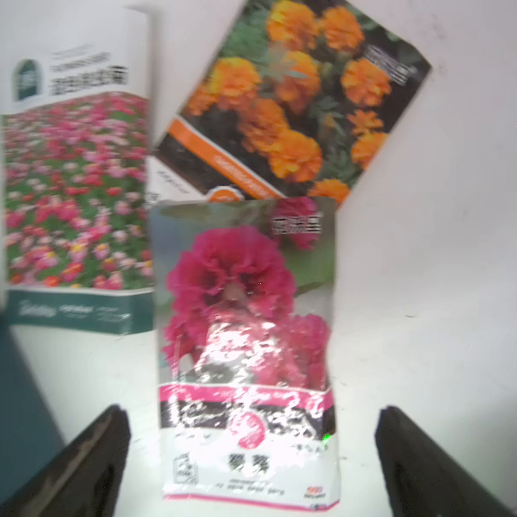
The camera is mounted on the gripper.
How far is the tilted orange-marigold packet @ (x=296, y=104) from where the picture was taken? No need to be exact. Don't use digits. Answer: Sixteen centimetres.
Is the robot's tool lined up with the seed packet @ (x=247, y=336), allowing 1 centimetre of error? Answer: No.
Measure the sideways offset of the pink-red flower field @ (x=77, y=193) from the jaws. No need to be exact. Don't use digits. Answer: Left by ten centimetres.
Identify whether the tilted orange-marigold packet @ (x=296, y=104) is left or right of the gripper in the image. Answer: Right.
